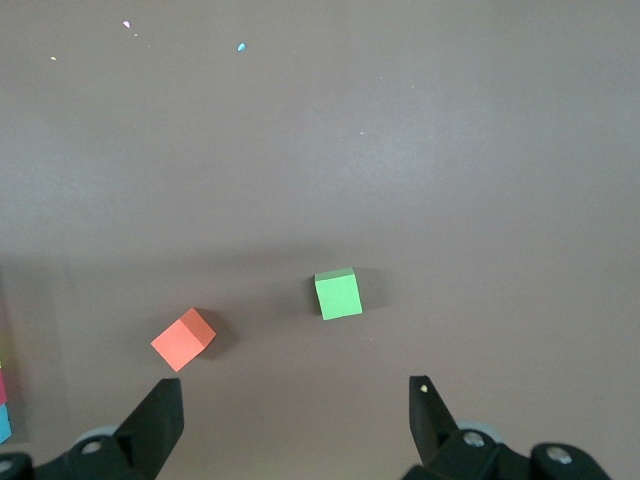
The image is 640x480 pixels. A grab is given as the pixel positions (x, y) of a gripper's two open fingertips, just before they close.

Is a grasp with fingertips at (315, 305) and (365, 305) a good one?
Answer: Yes

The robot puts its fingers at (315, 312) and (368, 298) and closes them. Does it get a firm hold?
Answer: Yes

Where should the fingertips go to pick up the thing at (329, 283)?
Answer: [[313, 296], [363, 287]]

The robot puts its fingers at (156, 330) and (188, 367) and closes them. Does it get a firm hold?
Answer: Yes

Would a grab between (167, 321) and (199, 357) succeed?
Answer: Yes

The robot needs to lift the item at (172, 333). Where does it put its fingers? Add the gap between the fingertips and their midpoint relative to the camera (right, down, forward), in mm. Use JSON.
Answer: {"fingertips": [[169, 317], [201, 357]], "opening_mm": 82, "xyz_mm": [-215, 151, 606]}

